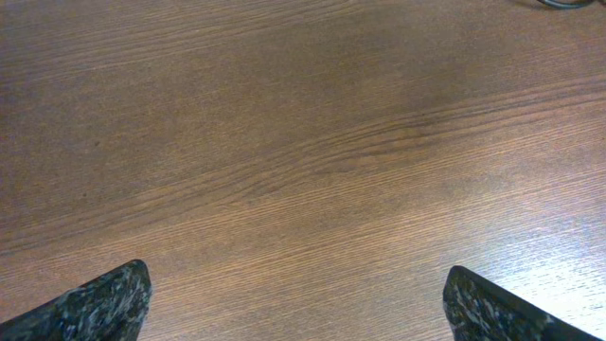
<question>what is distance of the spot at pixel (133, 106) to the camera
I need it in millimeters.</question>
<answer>312</answer>
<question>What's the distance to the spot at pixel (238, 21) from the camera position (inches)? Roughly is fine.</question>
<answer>13</answer>
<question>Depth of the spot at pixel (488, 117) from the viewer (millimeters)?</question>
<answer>315</answer>
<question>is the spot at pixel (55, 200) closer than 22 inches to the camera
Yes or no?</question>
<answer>yes</answer>
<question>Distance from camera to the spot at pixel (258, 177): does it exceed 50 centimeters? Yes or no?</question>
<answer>no</answer>
